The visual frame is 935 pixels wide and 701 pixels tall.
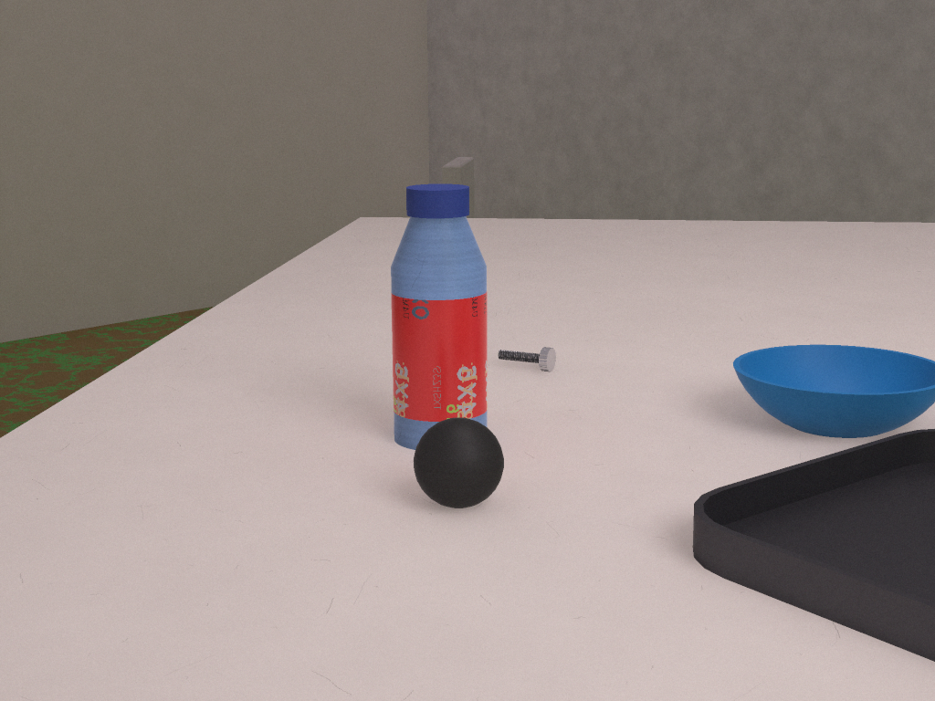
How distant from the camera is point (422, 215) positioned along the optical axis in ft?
2.089

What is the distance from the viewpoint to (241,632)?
0.455 metres

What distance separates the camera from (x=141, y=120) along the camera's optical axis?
3980mm

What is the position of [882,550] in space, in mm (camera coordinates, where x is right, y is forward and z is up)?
(156, 515, -76)

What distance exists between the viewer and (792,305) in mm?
1001

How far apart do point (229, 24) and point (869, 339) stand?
11.624ft

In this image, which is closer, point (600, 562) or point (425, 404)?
point (600, 562)

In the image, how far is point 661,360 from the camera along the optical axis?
2.729ft

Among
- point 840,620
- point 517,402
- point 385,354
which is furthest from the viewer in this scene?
point 385,354

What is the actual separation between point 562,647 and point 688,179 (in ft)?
12.227

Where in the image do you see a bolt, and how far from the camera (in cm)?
(542, 359), 80.0 cm

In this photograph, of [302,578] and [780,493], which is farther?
[780,493]

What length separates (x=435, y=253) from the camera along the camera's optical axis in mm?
635

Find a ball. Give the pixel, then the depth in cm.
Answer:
[458, 463], 55.4 cm

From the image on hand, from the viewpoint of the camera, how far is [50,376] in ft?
11.109

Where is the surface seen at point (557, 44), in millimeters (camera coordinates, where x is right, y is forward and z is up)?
(285, 4331, 972)

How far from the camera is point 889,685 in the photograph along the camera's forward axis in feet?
1.359

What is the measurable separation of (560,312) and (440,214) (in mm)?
356

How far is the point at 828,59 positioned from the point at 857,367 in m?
3.152
